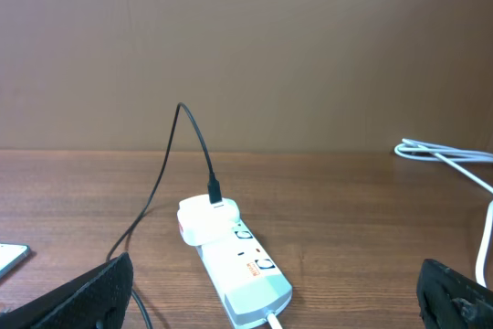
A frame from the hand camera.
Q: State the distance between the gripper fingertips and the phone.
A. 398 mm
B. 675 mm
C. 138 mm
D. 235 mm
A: A
